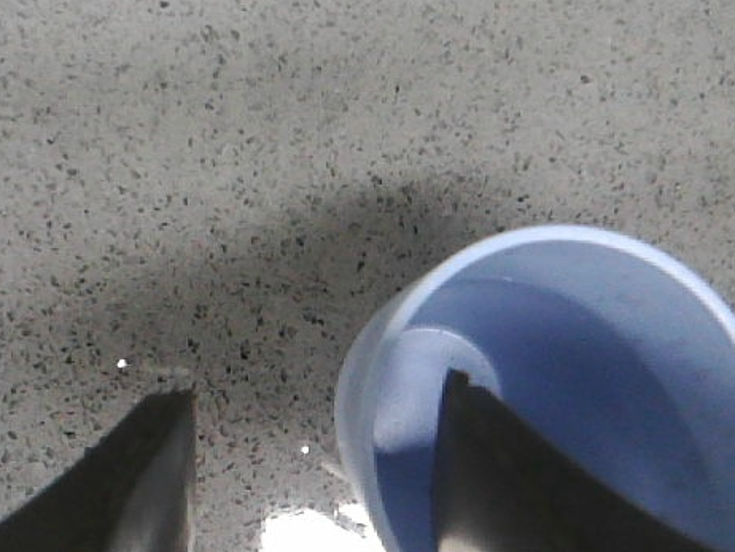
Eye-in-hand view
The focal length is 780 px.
[request] What's the straight distance from pixel (280, 143) over to pixel (171, 527)? Give it in mm. Tell me briefly.
[reply] Around 164mm, point to point.
[request] Looking at this photo, is pixel (67, 380) farther from the camera than pixel (69, 535)?
[reply] yes
[request] depth of pixel (228, 268)
Give it in mm. Tell me briefly.
[reply] Looks like 238mm.
